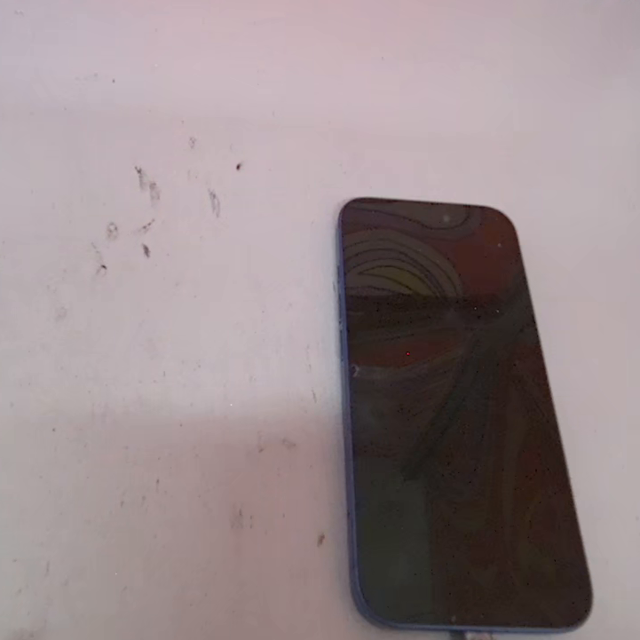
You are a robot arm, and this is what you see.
* **length estimate for the phone at pixel (465, 531):** 148 mm.
* **depth reading for the phone at pixel (465, 531):** 180 mm.
* **true width of the phone at pixel (465, 531):** 72 mm.
